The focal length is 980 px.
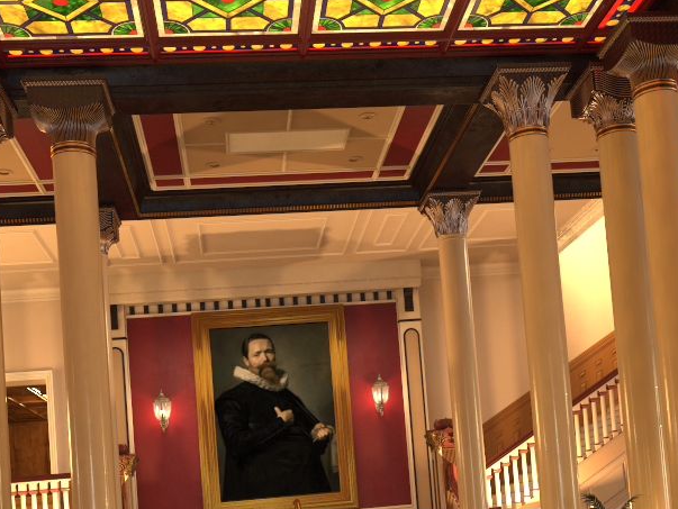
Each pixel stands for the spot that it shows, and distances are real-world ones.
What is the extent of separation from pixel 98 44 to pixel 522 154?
3690 millimetres

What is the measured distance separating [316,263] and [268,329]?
1.35 m

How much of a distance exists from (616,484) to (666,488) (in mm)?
4732

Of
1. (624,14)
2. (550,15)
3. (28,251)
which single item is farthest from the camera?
(28,251)

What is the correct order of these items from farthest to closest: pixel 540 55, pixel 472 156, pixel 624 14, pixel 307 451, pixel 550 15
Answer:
pixel 307 451 > pixel 472 156 > pixel 540 55 > pixel 550 15 > pixel 624 14

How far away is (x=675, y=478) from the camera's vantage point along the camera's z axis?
24.6 feet

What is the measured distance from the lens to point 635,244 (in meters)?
8.76

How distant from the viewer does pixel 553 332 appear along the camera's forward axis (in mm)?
8474

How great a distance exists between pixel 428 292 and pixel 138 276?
4.91m

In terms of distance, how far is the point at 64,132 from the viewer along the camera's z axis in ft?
27.9

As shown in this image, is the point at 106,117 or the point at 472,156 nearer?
the point at 106,117

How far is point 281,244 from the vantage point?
15.2m

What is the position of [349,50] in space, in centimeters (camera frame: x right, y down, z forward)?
(7, -173, 908)

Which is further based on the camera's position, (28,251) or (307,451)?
(307,451)

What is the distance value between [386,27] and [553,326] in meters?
2.90

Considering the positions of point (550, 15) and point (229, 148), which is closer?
point (550, 15)

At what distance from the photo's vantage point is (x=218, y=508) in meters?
15.5

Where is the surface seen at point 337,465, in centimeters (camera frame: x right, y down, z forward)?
(1, 347, 1594)

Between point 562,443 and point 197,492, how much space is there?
28.9ft

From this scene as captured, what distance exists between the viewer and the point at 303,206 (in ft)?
40.6

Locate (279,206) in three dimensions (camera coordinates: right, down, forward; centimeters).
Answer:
(-74, -56, 1234)

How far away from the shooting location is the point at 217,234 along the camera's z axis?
47.3 feet

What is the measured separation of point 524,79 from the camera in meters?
8.95
